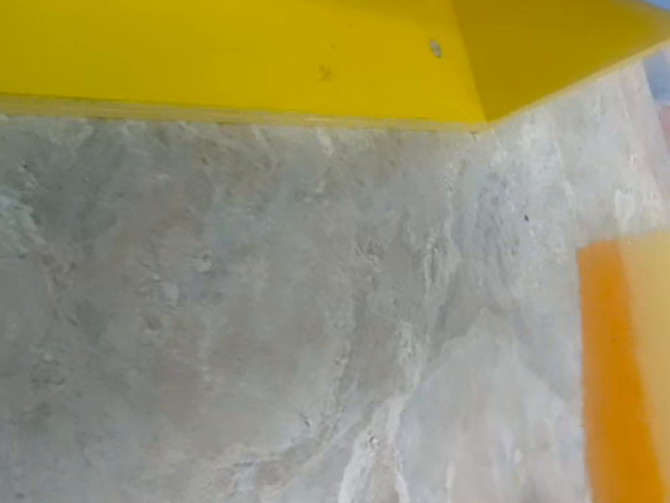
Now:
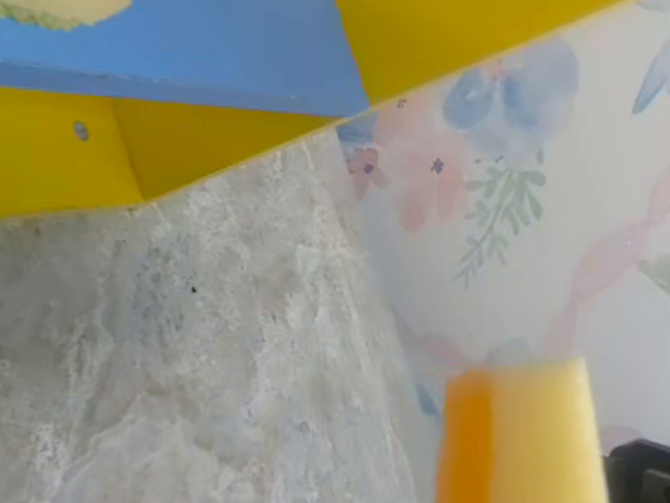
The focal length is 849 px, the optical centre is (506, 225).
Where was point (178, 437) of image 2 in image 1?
[515, 359]
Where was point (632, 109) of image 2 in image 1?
out of view
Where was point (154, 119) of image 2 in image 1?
[500, 39]
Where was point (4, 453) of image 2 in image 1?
[374, 341]
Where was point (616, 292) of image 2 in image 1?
out of view
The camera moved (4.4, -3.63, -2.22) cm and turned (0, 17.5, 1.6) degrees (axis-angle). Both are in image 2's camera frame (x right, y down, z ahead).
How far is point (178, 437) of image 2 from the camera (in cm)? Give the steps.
Same point in image 1: (515, 359)
Lens distortion: small, but non-square pixels can throw off triangulation
Depth ≈ 42.8 cm
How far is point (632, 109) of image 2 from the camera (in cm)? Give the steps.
Same point in image 1: out of view, so can't triangulate
Depth ≈ 76.0 cm
